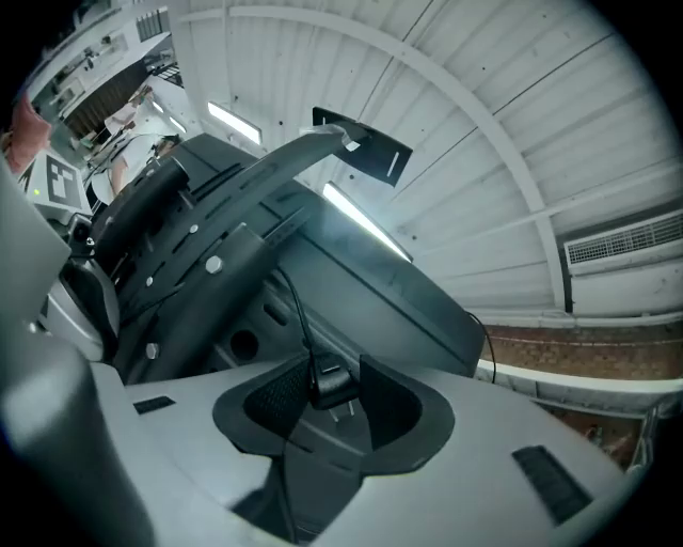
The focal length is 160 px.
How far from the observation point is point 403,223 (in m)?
1.80

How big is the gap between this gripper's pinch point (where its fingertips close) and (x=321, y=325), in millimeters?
58

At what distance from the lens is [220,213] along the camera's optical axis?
6.79 inches

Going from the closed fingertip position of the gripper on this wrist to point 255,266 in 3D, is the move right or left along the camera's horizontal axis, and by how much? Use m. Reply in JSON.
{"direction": "left", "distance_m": 0.059}

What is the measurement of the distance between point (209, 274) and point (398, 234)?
2.14m

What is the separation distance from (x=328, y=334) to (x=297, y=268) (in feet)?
0.46

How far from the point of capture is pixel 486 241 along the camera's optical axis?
1222mm

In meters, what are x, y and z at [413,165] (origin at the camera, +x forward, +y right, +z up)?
(1.195, 0.661, 0.950)

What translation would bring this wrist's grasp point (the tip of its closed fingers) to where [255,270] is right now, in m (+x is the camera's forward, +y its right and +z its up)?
(0.018, -0.060, 0.056)

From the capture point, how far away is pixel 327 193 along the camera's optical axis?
1.67 m

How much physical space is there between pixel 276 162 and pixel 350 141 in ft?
0.45

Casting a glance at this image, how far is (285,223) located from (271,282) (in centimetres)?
13.2

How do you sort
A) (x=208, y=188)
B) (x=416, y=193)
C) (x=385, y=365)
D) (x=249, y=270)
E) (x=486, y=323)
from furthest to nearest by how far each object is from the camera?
(x=486, y=323)
(x=416, y=193)
(x=208, y=188)
(x=249, y=270)
(x=385, y=365)

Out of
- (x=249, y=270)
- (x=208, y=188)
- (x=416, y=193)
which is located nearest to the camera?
(x=249, y=270)

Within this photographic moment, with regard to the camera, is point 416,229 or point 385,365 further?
point 416,229

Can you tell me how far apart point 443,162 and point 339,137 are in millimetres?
1296

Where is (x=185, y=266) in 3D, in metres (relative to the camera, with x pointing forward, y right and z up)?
(0.149, -0.178, 0.009)

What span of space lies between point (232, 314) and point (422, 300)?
12.58 inches

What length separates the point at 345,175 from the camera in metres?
1.78

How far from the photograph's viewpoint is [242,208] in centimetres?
17.8

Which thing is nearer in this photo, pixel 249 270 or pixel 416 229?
pixel 249 270

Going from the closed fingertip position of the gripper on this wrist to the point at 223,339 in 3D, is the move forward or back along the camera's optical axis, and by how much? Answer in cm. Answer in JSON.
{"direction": "forward", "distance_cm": 3.1}

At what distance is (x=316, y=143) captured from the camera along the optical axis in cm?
22.7

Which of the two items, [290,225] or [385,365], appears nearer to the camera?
[385,365]

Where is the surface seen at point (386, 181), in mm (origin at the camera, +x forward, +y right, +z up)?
(357, 119, 226)

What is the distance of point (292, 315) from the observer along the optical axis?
0.16 metres

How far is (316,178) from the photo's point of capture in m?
2.10
